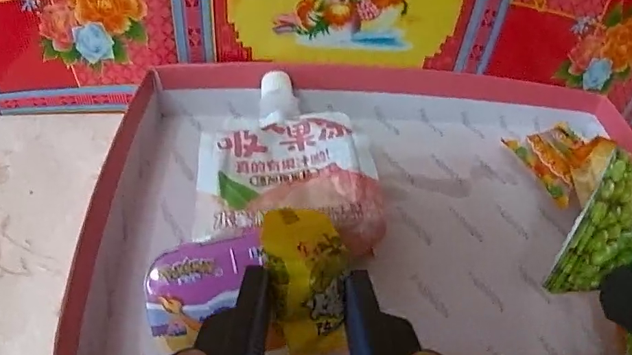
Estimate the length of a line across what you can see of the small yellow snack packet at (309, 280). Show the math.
Physical size ≈ 4.5 cm
Endpoints: (298, 209), (322, 353)
Size in the image = √((322 - 298)² + (353 - 209)²) = 146 px
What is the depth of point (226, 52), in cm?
20.4
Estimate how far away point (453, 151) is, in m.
0.214
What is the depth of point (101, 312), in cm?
13.6
